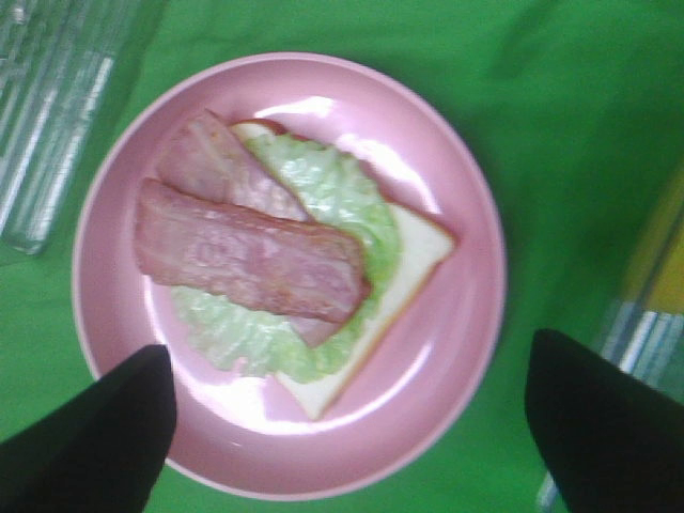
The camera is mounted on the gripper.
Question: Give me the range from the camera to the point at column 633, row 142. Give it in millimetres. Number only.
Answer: 246

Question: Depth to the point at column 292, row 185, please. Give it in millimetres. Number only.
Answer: 250

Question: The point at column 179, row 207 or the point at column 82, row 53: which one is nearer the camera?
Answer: point at column 179, row 207

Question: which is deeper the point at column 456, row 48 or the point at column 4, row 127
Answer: point at column 4, row 127

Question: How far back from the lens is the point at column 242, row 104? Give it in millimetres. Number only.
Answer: 271

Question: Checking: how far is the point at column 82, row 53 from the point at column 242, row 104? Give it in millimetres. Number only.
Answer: 102

